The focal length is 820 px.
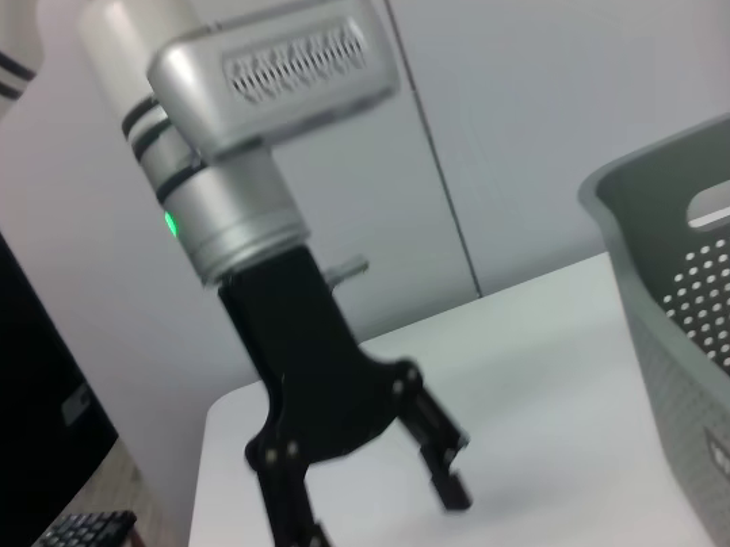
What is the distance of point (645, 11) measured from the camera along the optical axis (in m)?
0.714

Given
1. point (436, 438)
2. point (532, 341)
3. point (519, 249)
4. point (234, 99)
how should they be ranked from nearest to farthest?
point (234, 99)
point (436, 438)
point (532, 341)
point (519, 249)

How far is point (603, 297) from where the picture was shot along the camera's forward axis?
2.343ft

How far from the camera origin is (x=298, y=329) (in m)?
0.391

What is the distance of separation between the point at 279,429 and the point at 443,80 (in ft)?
1.420

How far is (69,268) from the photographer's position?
0.780m

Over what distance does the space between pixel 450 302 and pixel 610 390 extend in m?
0.250

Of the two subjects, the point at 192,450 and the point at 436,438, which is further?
the point at 192,450

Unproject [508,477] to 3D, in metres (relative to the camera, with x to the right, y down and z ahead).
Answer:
(0.098, 0.139, 0.556)

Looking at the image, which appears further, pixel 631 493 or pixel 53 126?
pixel 53 126

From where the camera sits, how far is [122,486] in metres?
2.161

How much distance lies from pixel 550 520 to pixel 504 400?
0.452 feet

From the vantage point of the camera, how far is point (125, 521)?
3.313ft

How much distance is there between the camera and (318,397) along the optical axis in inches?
15.44

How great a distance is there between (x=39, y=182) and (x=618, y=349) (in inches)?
20.37

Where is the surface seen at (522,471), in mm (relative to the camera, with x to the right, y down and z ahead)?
(107, 135, 555)

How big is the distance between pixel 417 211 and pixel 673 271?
0.315 m

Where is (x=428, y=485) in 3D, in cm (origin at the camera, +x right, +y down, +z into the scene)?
(4.5, 15.0, 58.0)

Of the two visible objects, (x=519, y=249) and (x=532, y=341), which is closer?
(x=532, y=341)

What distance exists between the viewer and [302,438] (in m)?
0.388

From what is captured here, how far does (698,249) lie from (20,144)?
56.0 centimetres

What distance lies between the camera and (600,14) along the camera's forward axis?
712mm

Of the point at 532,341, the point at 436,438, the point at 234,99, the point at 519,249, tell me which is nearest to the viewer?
the point at 234,99
